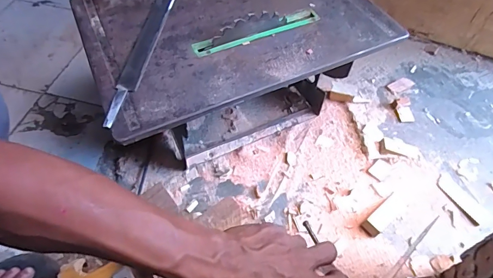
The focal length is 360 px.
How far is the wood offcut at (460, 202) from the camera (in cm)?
66.0
